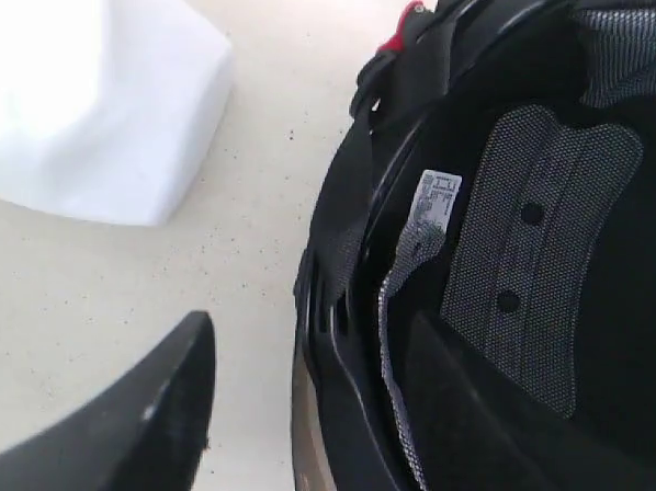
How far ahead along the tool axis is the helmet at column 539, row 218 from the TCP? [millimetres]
about 182 mm
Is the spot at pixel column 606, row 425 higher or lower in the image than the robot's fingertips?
lower
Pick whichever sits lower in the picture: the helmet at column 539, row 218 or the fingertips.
the fingertips
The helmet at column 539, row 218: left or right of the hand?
right
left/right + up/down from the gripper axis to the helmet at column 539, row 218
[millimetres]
127 mm to the right / 42 mm down
